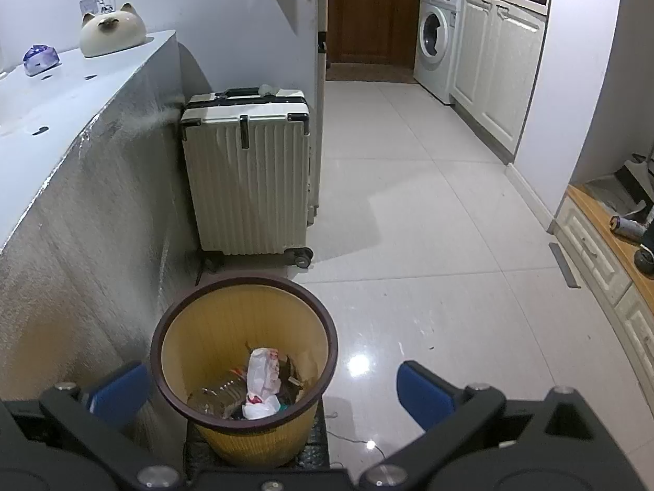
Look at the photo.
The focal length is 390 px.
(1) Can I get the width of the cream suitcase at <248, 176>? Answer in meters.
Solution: ~0.344m.
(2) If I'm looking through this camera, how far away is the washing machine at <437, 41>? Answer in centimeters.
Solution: ~215.0cm.
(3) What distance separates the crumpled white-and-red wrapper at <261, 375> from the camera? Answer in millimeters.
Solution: ~585mm.
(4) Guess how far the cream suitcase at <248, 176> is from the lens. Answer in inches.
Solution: ~41.6in.
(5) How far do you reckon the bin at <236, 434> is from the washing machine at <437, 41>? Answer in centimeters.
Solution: ~268.4cm.
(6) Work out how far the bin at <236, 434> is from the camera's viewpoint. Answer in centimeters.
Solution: ~44.8cm.
